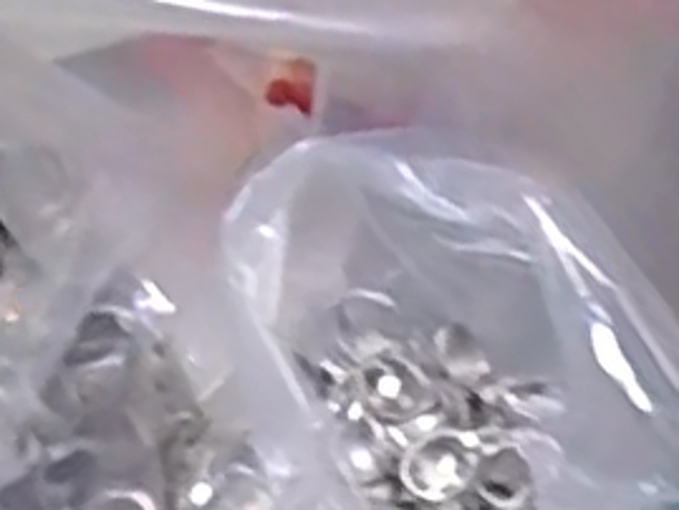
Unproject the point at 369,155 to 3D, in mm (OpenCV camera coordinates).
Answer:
(8, -28, 438)

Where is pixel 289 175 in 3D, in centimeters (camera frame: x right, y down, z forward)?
(-1.4, -2.2, 41.9)

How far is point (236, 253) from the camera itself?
41.1cm

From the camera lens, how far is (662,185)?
52.7 cm

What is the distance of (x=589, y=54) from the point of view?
576mm

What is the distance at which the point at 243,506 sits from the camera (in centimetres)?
40.2

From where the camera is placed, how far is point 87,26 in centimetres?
56.8

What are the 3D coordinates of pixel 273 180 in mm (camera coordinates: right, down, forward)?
(-18, -20, 416)

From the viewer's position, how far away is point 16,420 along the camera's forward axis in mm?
444

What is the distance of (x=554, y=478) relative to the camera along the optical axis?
0.410m

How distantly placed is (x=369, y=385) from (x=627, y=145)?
0.150m

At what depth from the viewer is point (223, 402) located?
1.439 ft

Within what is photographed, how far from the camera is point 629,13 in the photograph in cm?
61.0
